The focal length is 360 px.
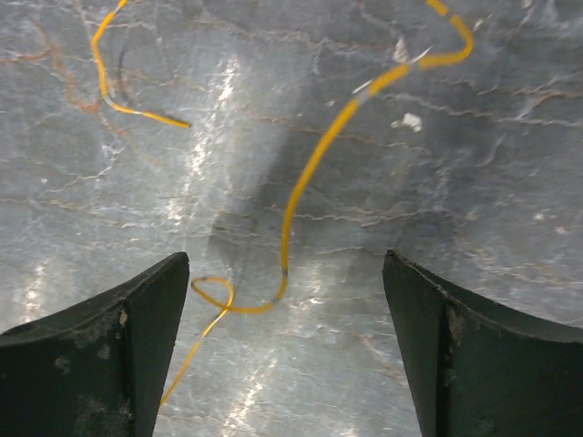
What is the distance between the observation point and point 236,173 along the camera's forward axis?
15.3 centimetres

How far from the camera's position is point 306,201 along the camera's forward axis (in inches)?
6.00

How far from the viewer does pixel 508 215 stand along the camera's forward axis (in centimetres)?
14.2

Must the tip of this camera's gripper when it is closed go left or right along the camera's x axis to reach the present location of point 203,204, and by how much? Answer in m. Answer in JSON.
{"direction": "left", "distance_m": 0.036}

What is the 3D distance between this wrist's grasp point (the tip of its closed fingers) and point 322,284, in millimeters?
26

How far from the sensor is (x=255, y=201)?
0.156 m

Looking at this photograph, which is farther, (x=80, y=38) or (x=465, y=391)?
(x=80, y=38)

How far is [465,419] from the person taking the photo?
8.2 centimetres

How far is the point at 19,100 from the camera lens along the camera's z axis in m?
0.156

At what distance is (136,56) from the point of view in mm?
142

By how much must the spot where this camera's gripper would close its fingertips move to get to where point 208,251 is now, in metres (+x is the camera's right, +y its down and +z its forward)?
(-0.036, -0.003, 0.018)

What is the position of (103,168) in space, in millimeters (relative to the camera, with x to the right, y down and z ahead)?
(-85, -23, 161)

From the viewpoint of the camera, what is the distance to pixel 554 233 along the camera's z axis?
142 millimetres

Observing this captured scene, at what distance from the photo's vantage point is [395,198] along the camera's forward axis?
14.6 cm

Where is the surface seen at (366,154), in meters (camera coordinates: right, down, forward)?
(0.031, -0.026, 0.142)

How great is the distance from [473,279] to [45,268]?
210mm

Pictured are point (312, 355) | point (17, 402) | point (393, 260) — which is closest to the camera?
point (17, 402)

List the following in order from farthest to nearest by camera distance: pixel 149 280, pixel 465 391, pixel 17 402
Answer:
pixel 149 280 > pixel 465 391 > pixel 17 402

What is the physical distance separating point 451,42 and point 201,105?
0.097 metres

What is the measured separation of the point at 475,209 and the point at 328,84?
7.7 centimetres

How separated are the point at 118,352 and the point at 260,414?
0.138 metres

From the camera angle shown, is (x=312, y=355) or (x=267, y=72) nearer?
(x=267, y=72)

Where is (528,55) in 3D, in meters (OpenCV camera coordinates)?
(0.083, -0.057, 0.123)

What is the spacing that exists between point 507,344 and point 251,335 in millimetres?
135

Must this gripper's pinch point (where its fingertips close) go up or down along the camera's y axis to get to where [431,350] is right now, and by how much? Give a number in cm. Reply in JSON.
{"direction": "down", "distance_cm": 1.9}

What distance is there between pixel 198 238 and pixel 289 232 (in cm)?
4.3

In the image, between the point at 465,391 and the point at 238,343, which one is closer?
the point at 465,391
